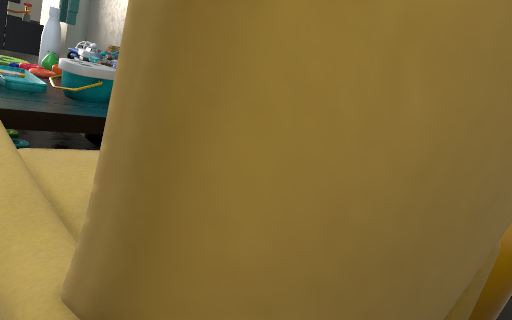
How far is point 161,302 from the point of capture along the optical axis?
222 mm

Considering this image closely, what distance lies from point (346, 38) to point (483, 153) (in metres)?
0.163

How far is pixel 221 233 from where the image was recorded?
0.683 feet

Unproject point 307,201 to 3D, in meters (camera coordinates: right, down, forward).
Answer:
(0.028, 0.023, 0.221)

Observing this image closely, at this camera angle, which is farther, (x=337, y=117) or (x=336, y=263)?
(x=336, y=263)

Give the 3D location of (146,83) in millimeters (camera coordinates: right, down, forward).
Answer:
(-52, -36, 191)

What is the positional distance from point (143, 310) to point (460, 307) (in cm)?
60.8

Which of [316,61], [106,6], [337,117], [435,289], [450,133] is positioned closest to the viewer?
[316,61]

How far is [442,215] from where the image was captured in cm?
29.7

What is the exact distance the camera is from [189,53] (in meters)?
0.174

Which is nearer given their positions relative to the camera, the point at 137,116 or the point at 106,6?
the point at 137,116

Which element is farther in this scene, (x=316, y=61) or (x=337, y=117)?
(x=337, y=117)

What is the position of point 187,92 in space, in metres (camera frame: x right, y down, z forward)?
(-0.030, -0.030, 0.179)

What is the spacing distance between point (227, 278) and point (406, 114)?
0.134 meters

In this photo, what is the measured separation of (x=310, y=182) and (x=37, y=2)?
558.9cm

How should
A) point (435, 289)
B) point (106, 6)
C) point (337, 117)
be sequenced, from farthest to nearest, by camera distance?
point (106, 6), point (435, 289), point (337, 117)

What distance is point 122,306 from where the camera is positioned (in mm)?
229

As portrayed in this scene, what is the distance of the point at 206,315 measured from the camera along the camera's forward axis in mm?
235

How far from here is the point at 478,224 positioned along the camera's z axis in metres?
0.351

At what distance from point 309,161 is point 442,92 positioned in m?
0.087

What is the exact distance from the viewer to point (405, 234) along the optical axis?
282 millimetres

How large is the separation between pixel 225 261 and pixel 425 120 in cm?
13.8

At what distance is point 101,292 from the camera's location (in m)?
0.236
